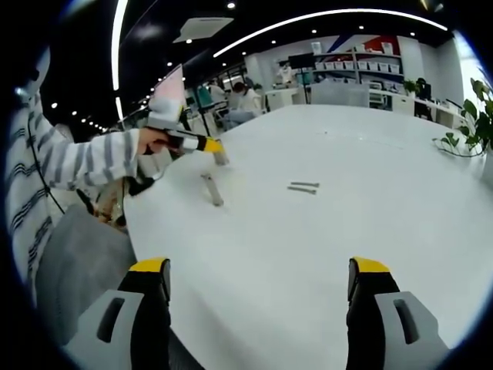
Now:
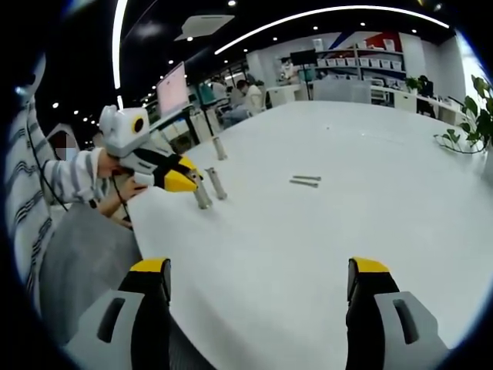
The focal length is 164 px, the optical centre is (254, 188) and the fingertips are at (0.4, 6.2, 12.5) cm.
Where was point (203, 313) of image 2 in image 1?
[202, 314]
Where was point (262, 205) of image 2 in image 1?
[259, 212]
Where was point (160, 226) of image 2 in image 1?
[156, 230]
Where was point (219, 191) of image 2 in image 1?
[215, 197]
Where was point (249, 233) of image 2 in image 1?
[246, 240]
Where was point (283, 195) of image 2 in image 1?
[281, 201]
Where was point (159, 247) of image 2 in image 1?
[154, 249]
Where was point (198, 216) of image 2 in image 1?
[195, 220]
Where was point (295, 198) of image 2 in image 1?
[293, 203]
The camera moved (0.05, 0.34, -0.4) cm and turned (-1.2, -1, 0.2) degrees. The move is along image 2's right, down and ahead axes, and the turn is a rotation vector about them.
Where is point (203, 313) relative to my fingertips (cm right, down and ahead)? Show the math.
In image 1: (202, 314)
Lens distortion: too large to triangulate
Depth ~ 13.8 cm
Right of the camera ~ -5.7 cm
Down from the camera ~ 14.0 cm
From the fingertips = (right, down, depth) - fingertips = (-5.7, 14.0, 13.8) - (0.4, 6.2, 12.5) = (-6.1, 7.8, 1.3) cm
Would the fingertips close on that exact spot? no
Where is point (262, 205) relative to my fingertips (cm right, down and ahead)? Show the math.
In image 1: (259, 212)
Lens distortion: small
With the camera's turn undone = (259, 212) rotated by (1.2, 1, -0.2) degrees = (262, 208)
Parallax in y = 208 - 205 = 3 px, too small to triangulate
Depth ~ 26.3 cm
Right of the camera = (x - centre x) * depth / focal length = (262 - 254) * 26.3 / 164 = 1.3 cm
Down from the camera = (y - centre y) * depth / focal length = (205 - 188) * 26.3 / 164 = 2.7 cm
From the fingertips = (right, down, depth) - fingertips = (1.3, 2.7, 26.3) - (0.4, 6.2, 12.5) = (0.9, -3.5, 13.8) cm
Would the fingertips close on that exact spot? no
